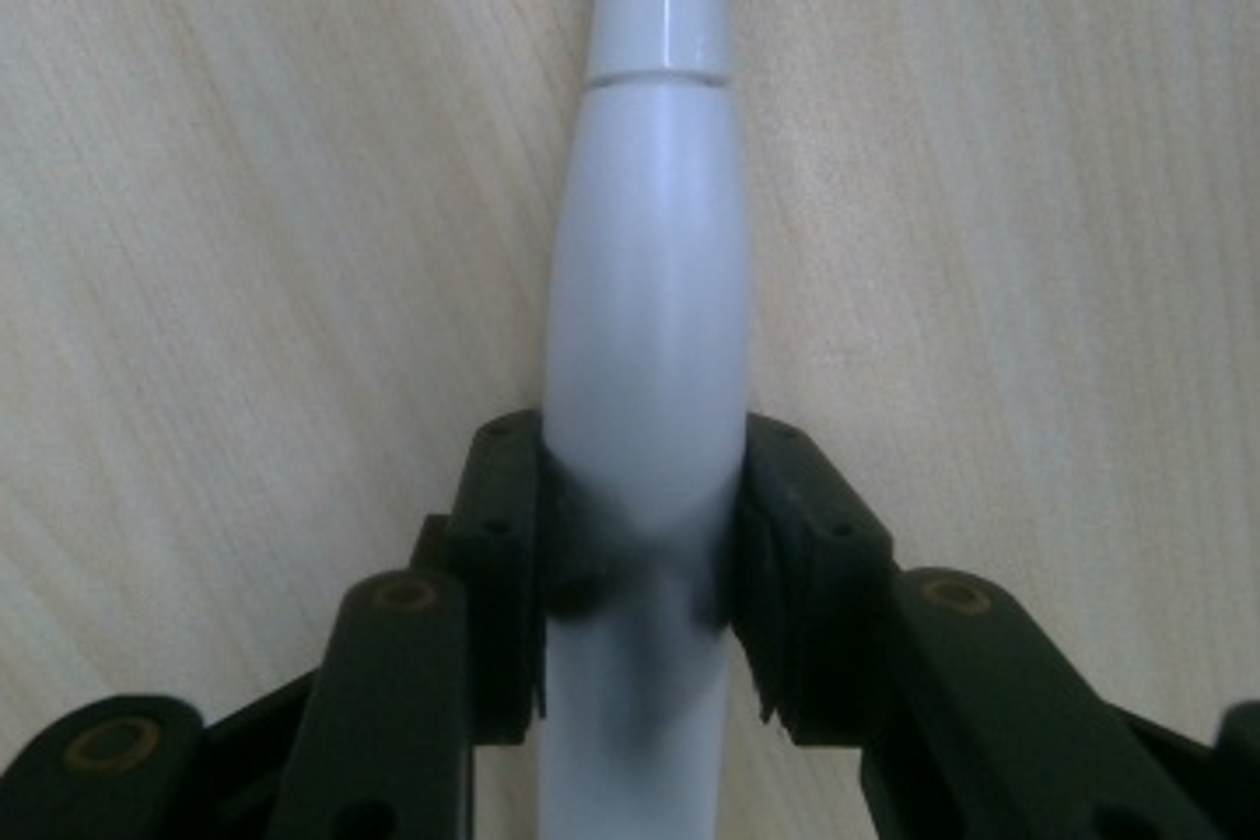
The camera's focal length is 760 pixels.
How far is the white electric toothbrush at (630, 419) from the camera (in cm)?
8.0
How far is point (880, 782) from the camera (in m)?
0.069
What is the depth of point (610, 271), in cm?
7.5
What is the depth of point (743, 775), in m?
0.127
